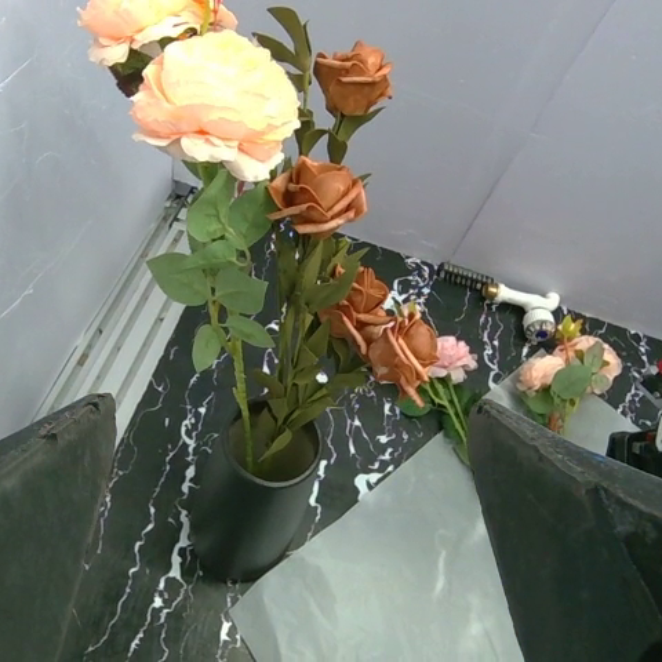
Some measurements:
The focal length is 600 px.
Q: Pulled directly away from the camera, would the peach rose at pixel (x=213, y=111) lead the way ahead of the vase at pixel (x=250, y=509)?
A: no
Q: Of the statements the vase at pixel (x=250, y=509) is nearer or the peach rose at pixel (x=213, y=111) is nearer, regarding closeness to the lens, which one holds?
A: the peach rose is nearer
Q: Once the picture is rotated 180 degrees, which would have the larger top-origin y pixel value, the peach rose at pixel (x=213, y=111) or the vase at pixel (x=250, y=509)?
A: the peach rose
